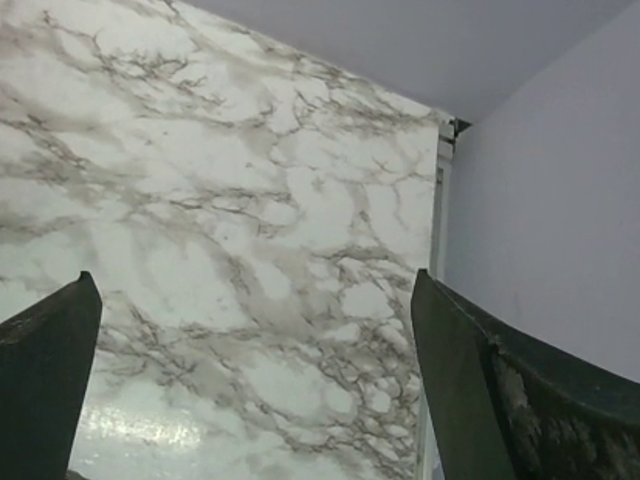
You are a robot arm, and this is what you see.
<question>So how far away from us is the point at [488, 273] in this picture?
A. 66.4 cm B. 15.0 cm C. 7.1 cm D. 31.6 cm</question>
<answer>A</answer>
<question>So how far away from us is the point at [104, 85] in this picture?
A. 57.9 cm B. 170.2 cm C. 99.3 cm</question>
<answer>A</answer>
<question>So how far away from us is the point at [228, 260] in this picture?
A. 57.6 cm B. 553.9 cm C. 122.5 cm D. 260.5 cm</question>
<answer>A</answer>
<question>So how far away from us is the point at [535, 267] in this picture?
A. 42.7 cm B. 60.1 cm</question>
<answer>B</answer>
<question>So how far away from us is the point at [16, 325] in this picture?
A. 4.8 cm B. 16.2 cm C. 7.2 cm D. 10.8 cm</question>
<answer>D</answer>
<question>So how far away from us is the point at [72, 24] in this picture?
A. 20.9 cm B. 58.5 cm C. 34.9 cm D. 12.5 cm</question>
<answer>B</answer>
